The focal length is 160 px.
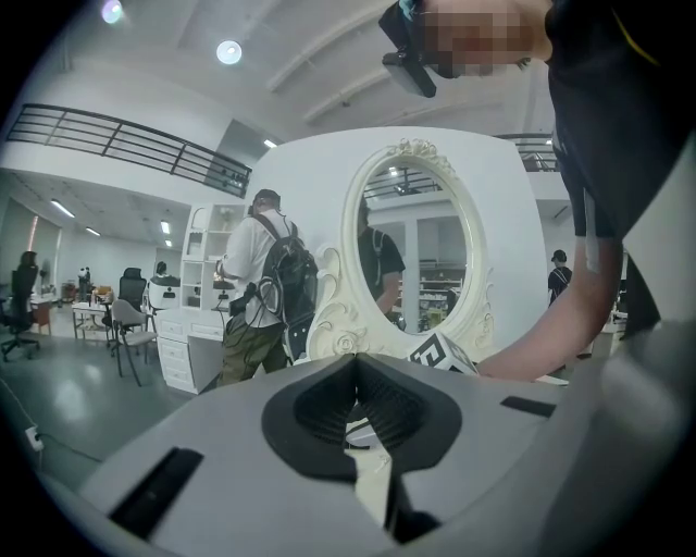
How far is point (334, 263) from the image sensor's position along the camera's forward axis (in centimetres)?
61.4

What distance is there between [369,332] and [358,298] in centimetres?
14.5

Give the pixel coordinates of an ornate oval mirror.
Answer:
[419,256]

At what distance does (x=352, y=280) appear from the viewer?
62.0 centimetres

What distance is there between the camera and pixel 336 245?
61.6cm

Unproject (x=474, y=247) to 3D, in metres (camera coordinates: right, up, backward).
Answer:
(0.672, 0.152, -0.771)

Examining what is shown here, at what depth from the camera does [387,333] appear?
0.65 m

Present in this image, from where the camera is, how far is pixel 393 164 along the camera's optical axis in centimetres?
71.7

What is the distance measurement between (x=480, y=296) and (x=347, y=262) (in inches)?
27.80

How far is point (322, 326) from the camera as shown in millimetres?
603

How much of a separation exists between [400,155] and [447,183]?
313 mm

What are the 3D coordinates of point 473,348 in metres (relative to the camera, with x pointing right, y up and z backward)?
(0.634, -0.384, -0.698)

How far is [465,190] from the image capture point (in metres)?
0.77

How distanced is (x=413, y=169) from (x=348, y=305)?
783mm

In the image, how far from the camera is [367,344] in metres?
0.62
